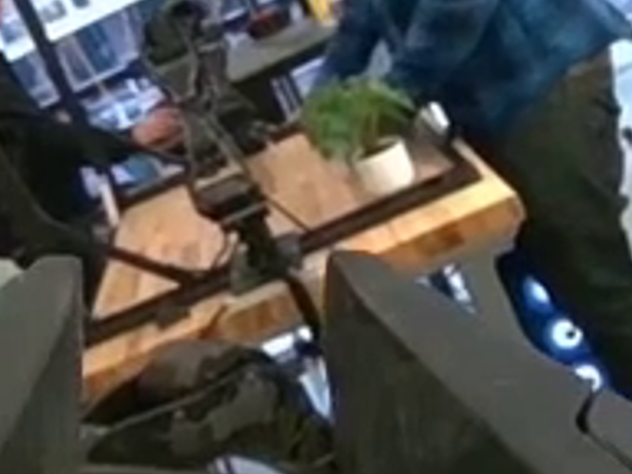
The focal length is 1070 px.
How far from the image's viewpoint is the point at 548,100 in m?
1.91

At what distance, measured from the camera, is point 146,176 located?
2.96 m

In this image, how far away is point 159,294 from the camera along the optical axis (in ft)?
6.32

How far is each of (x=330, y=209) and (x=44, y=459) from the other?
1.93m

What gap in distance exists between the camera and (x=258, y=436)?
1.888 ft

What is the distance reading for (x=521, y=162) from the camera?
194.3cm

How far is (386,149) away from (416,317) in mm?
1914

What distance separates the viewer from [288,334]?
1.75m

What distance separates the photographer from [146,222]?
2491 mm

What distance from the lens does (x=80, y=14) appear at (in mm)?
5032

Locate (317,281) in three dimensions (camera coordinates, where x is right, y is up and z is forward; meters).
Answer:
(-0.005, -0.067, 1.738)

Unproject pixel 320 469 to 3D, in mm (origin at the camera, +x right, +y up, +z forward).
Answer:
(-1, -130, 635)

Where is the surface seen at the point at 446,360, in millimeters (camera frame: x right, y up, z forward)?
(9, -9, 85)

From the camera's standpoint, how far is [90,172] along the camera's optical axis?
116.50 inches
